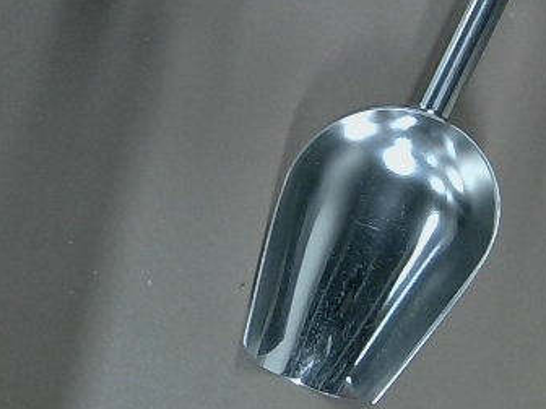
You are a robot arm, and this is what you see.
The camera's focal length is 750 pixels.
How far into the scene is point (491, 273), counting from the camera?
~38.6 centimetres.
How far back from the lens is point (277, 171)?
~37.4 centimetres.
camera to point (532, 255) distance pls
~38.7 centimetres.
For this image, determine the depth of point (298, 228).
~35.3 centimetres.
